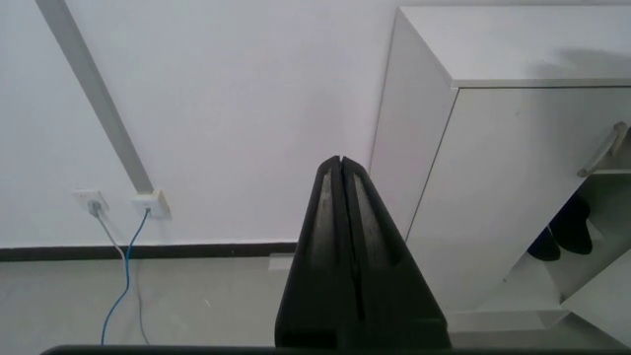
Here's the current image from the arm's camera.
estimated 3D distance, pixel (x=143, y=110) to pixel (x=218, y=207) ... 36 cm
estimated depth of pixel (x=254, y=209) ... 102 cm
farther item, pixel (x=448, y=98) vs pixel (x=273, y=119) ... Pixel (x=273, y=119)
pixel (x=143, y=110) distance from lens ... 75 cm
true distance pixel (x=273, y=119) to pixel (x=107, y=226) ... 70 cm
